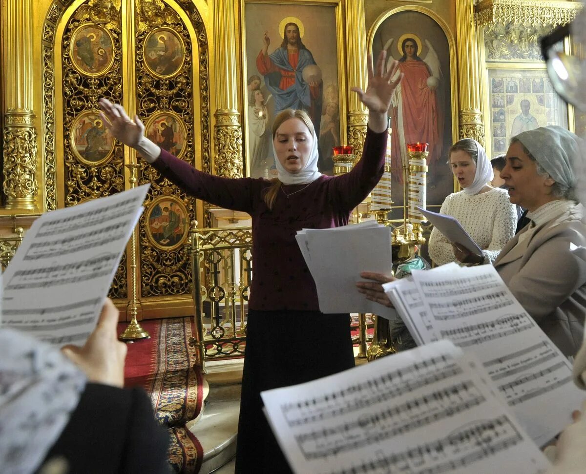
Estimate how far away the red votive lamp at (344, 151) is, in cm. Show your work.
Opposite edges: (332, 151), (353, 149)
Physical size ≈ 13.1 cm
Apparent size = √((353 - 332)² + (151 - 149)²) = 21 px
Focal length ≈ 530 px
Depth = focal length × physical size / apparent size = 530 × 13.1 / 21 = 330.6 cm
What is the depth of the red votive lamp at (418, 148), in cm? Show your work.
Opposite edges: (406, 148), (428, 147)
Physical size ≈ 11.8 cm
Apparent size = √((428 - 406)² + (148 - 147)²) = 22 px
Depth = focal length × physical size / apparent size = 530 × 11.8 / 22 = 284.3 cm
